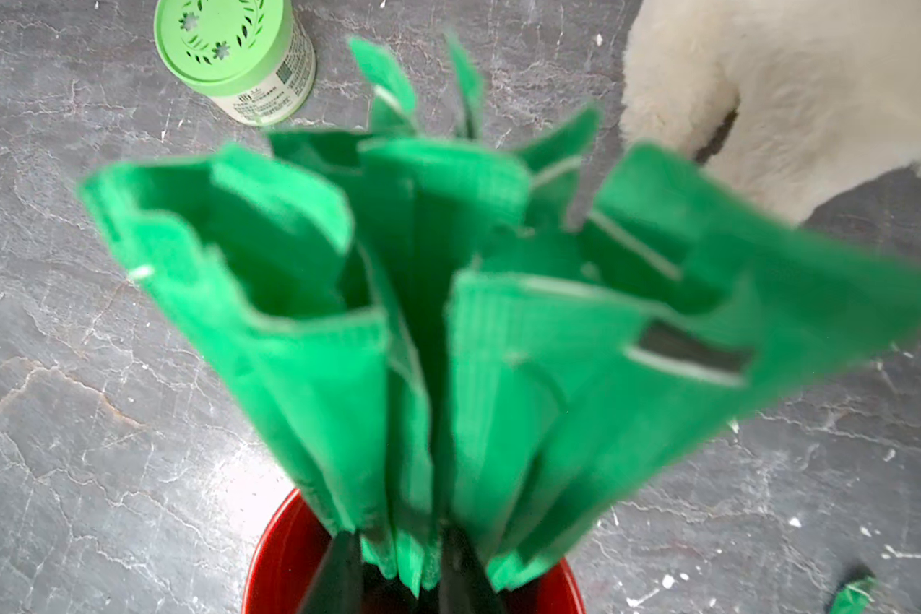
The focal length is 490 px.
Assuming x increases rightward, does the white plush dog near (843, 9) have a smaller x-coordinate than the image's centre pixel?
No

If you nudge a selection box from the white plush dog near (843, 9) to the red can near (289, 550) on this image using arrow keys, do you press left or right?
Left

To spot the red can near (289, 550) near the beginning of an edge-to-edge sweep of the photo, should the sweep begin at the right or left edge?
Left

